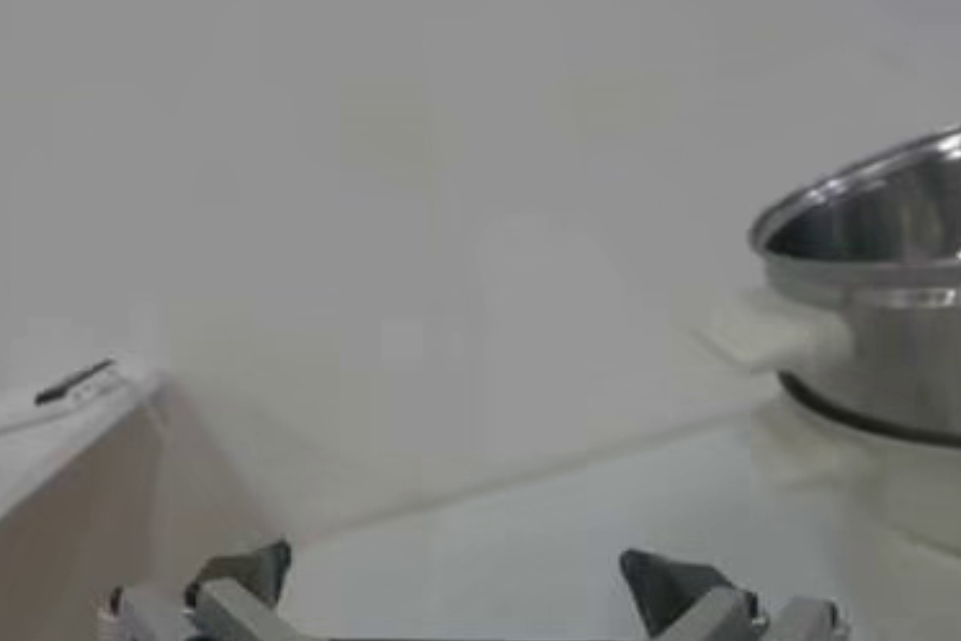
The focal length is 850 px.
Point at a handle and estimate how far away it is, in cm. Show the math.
Location: (769, 335)
Edge pixels: (696, 330), (848, 330)
Apparent size = 848 − 696 = 152 px
Actual size ≈ 6.9 cm
Distance = focal length × actual size ÷ apparent size = 850 × 6.9 ÷ 152 = 38.6 cm
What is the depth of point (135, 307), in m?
0.789
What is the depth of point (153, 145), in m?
0.747
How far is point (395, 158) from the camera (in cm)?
72.4
